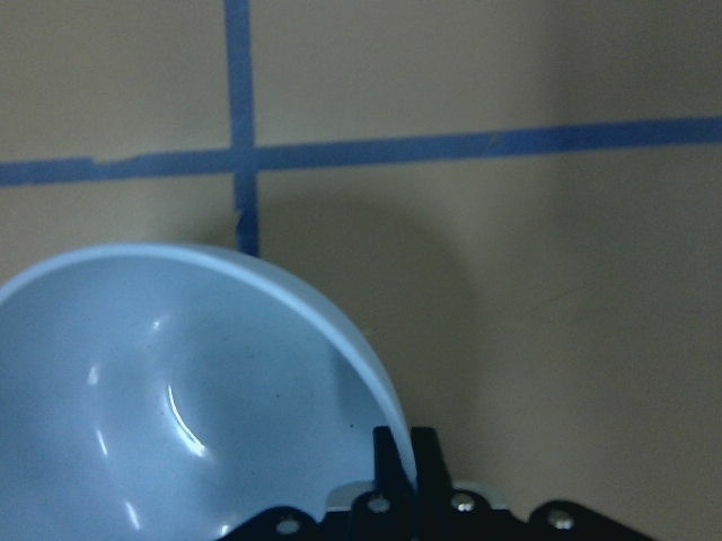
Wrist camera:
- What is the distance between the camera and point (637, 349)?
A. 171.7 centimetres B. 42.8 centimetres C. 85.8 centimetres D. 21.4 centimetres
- D. 21.4 centimetres
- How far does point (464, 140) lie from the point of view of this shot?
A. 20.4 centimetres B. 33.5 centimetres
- A. 20.4 centimetres
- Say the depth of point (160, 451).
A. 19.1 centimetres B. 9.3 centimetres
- A. 19.1 centimetres
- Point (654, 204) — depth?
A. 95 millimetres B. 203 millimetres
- B. 203 millimetres
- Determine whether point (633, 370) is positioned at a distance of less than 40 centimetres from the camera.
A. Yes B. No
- A. Yes
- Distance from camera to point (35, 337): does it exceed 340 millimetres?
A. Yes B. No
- B. No
